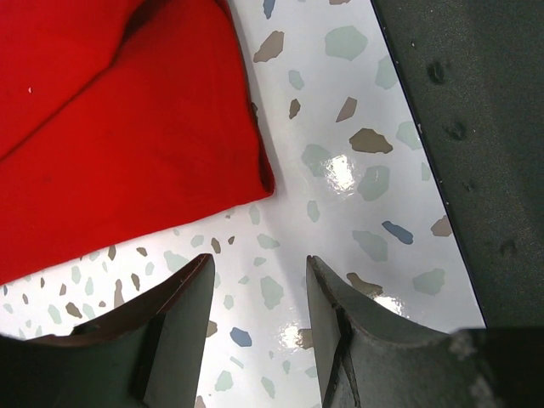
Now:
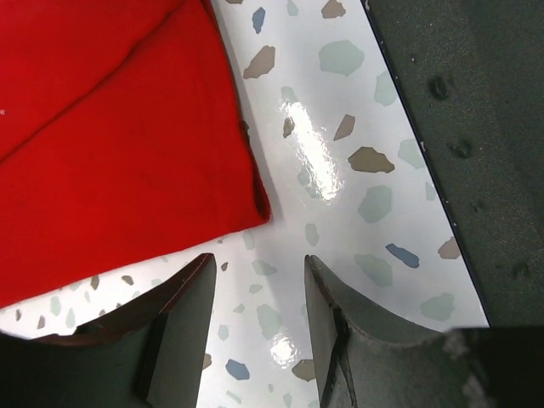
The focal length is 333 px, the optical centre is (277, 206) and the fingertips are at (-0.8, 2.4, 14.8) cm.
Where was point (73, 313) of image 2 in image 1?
[92, 282]
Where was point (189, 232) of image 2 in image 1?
[198, 206]
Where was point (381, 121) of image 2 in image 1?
[381, 103]
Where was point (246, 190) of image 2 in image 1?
[253, 168]
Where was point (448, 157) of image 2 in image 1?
[443, 139]
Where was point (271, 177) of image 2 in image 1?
[277, 155]
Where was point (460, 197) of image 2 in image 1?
[453, 177]
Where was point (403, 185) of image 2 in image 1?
[400, 165]
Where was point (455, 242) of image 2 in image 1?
[447, 220]
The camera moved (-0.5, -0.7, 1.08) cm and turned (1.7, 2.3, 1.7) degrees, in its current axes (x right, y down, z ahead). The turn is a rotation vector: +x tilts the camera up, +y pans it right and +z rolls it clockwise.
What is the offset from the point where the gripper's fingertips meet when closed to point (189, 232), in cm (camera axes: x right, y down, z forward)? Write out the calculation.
Same point in image 1: (198, 206)
Lens distortion: small
Without the rotation = (198, 206) rotated by (-1.7, -2.3, -1.7) degrees = (184, 219)
Parallax in y = 219 − 232 = -13 px
Pixels from centre = 219 − 206 = 13 px
Depth = (focal length × move down − pixels from centre × move ahead) / parallax = (333 × (-0.7) − 13 × 1.08) / (-13) = (-233.1 − 14.04) / (-13) = -247.14 / (-13) = 19.0 cm
Right of the camera = (x − centre x) × depth / focal length = (189 − 277) × 19.0 / 333 = -5.0 cm
Down from the camera = (y − centre y) × depth / focal length = (232 − 206) × 19.0 / 333 = 1.5 cm
Offset = (right, down, depth) − fingertips = (-5.0, 1.5, 19.0) − (-0.8, 2.4, 14.8) = (-4.2, -0.9, 4.2) cm
If I closed now, would that point be between the fingertips? no
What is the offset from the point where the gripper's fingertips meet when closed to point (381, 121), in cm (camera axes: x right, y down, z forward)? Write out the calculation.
Same point in image 1: (381, 103)
Lens distortion: small
Without the rotation = (381, 103) rotated by (-1.7, -2.3, -1.7) degrees = (363, 112)
Parallax in x = 363 − 381 = -18 px
Pixels from centre = 363 − 277 = 86 px
Depth = (focal length × move right − pixels from centre × move ahead) / parallax = (333 × (-0.5) − 86 × 1.08) / (-18) = (-166.5 − 92.88) / (-18) = -259.38 / (-18) = 14.4 cm
Right of the camera = (x − centre x) × depth / focal length = (381 − 277) × 14.4 / 333 = 4.5 cm
Down from the camera = (y − centre y) × depth / focal length = (121 − 206) × 14.4 / 333 = -3.7 cm
Offset = (right, down, depth) − fingertips = (4.5, -3.7, 14.4) − (-0.8, 2.4, 14.8) = (5.3, -6.1, -0.4) cm
If I closed now, would that point be between the fingertips? no
